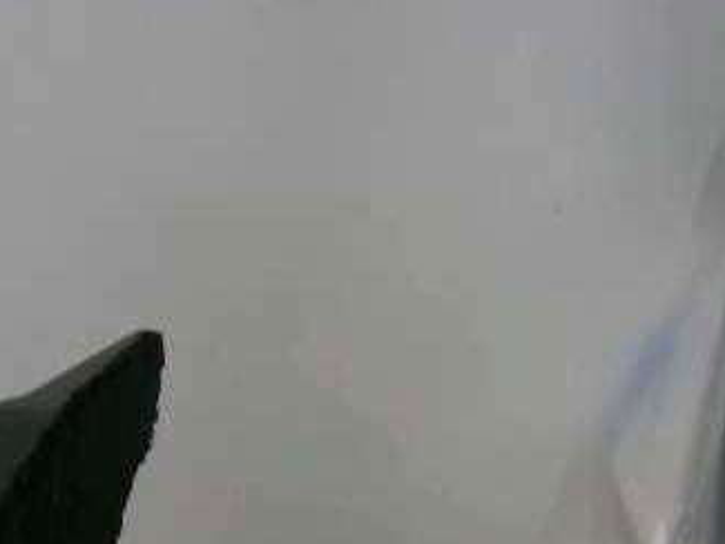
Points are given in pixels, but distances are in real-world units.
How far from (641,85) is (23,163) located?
0.37 m

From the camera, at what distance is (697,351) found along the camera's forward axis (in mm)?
413

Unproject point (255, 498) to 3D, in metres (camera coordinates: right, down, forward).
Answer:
(-0.065, 0.105, 0.443)

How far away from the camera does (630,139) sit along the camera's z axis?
444 mm

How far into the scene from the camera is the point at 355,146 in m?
0.44

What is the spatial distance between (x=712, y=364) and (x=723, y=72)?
0.463ft

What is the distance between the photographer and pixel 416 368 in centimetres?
44.4

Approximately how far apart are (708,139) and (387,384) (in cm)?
22.8

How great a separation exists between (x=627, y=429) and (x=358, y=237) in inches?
7.60

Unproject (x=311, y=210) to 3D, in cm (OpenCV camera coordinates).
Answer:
(-3.0, -2.7, 43.8)

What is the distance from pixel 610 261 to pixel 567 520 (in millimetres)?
126

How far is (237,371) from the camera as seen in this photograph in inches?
17.31

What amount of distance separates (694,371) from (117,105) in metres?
0.35

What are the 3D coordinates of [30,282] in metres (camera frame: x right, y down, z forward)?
(-0.195, 0.005, 0.432)

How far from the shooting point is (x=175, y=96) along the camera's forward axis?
0.43 m

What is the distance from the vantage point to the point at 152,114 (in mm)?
432

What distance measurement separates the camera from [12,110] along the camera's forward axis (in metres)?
0.43

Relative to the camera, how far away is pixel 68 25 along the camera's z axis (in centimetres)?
42.8
